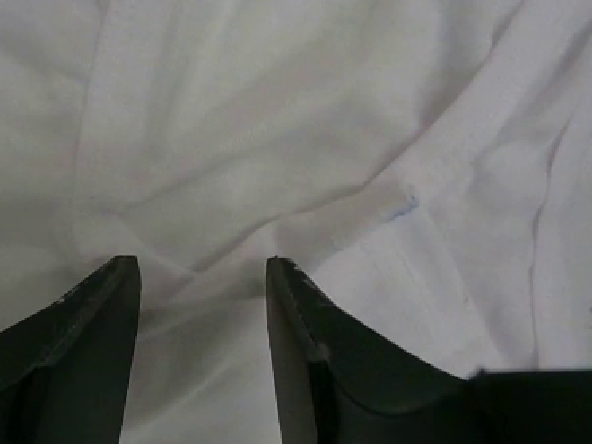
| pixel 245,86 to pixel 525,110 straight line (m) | 0.085 |
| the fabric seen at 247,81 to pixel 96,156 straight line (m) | 0.044 |
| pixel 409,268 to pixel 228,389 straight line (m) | 0.062 |
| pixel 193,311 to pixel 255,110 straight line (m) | 0.057 |
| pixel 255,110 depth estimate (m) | 0.165 |
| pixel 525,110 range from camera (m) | 0.190 |
